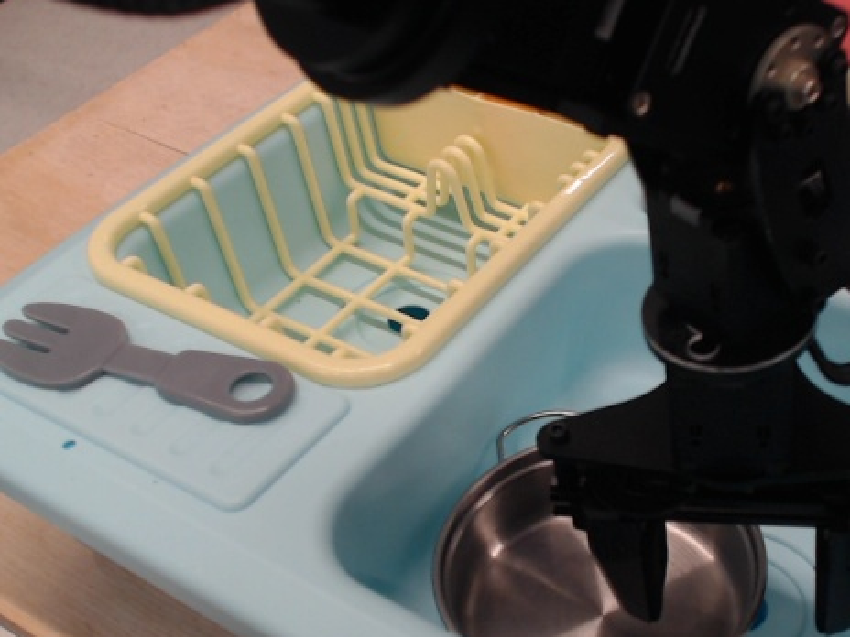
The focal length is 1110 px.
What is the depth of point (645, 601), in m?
0.316
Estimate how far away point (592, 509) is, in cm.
29.1
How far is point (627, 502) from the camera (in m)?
0.295
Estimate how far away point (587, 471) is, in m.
0.295
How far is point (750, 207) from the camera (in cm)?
21.9
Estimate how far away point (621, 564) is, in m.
0.303
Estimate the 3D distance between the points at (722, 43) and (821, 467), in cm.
12.4
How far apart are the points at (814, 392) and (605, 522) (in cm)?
6.4
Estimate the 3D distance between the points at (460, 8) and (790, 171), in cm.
8.5
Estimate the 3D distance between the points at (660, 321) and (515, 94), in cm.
9.1
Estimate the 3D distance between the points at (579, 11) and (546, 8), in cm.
0.7
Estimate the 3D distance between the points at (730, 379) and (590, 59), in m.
0.089
